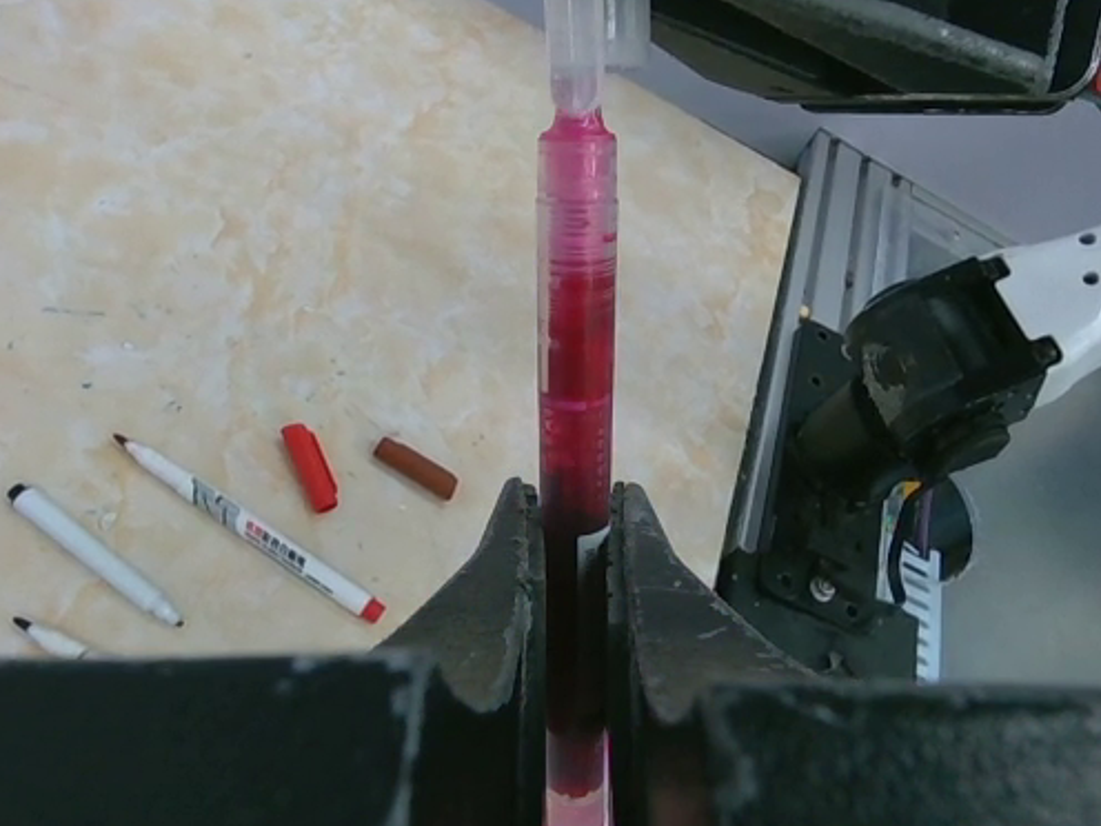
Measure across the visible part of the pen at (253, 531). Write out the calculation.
True size ≈ 13.5 cm
Endpoints: (113, 437), (380, 616)
Size in the image = √((380 - 113)² + (616 - 437)²) = 321 px
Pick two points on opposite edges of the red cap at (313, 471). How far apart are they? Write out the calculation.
True size ≈ 4.2 cm
Endpoints: (293, 425), (329, 508)
Size in the image = √((329 - 293)² + (508 - 425)²) = 90 px
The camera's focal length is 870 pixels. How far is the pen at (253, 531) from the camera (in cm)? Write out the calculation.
Distance from the camera = focal length · true size / size in the image = 870 · 13.5 / 321 = 36.6 cm
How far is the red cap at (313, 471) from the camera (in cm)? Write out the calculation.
Distance from the camera = focal length · true size / size in the image = 870 · 4.2 / 90 = 40.6 cm
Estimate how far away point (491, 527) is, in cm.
12.2
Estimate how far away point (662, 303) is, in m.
0.534
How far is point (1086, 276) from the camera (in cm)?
38.8
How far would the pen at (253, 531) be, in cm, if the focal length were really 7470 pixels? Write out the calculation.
Distance from the camera = focal length · true size / size in the image = 7470 · 13.5 / 321 = 314.2 cm
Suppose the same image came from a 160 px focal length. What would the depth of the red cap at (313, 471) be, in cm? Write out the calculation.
Distance from the camera = focal length · true size / size in the image = 160 · 4.2 / 90 = 7.5 cm
